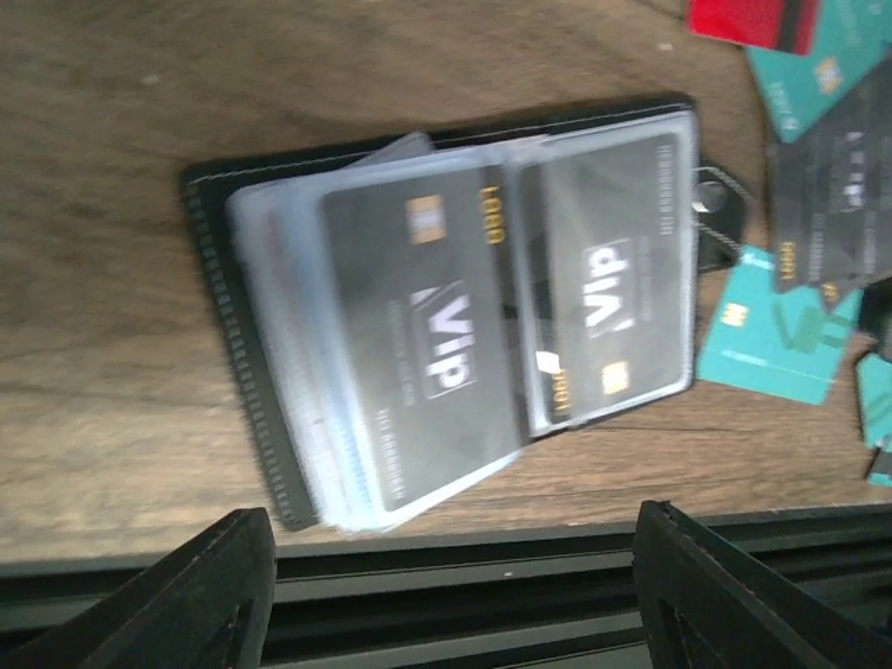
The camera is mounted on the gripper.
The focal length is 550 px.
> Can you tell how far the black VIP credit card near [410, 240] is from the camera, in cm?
13.6
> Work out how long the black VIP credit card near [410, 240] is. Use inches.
3.3
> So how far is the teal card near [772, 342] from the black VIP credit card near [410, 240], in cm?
17.1
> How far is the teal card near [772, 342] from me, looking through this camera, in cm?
22.5
